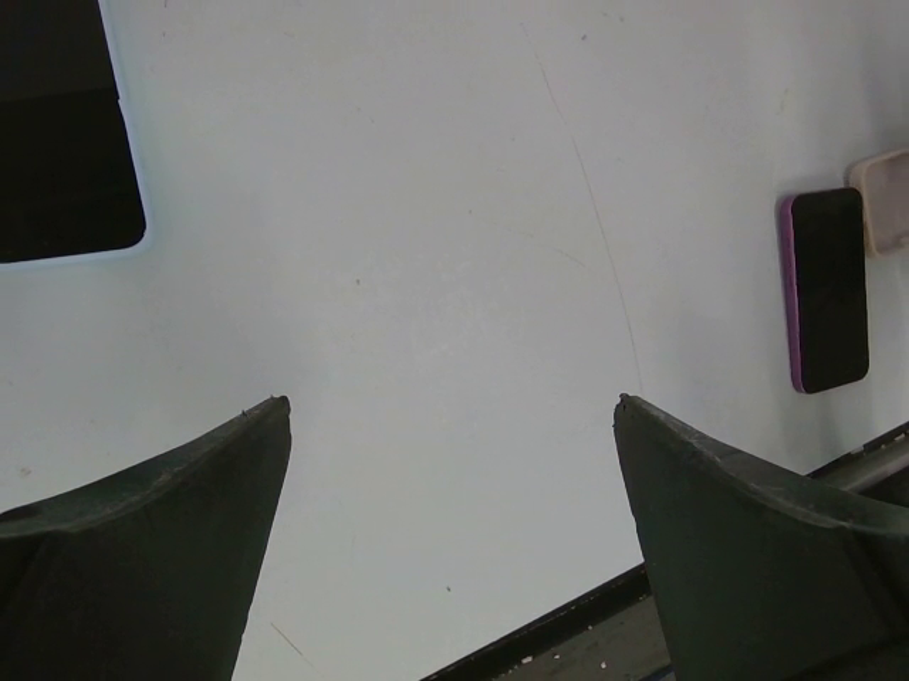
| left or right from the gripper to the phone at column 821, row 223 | right |
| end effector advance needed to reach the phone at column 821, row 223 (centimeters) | 24 |
